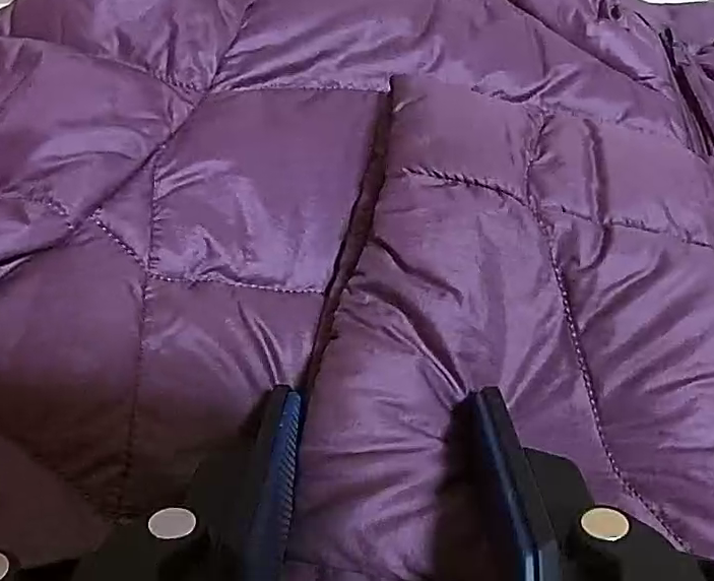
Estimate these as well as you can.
Where in the image do you see the purple quilted puffer jacket, and how far from the camera (in centimetres)?

(640,237), 15.2 centimetres

